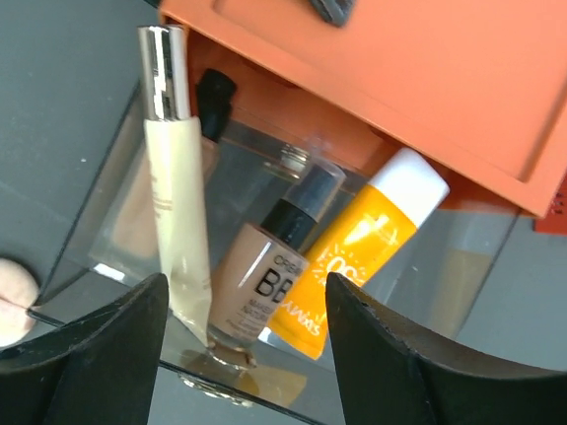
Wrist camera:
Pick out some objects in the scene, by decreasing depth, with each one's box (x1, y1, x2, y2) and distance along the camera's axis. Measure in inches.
yellow sunscreen tube: [268, 149, 449, 359]; 7.6 in
BB cream bottle: [208, 158, 345, 350]; 6.8 in
cream cosmetic tube: [138, 26, 212, 345]; 5.2 in

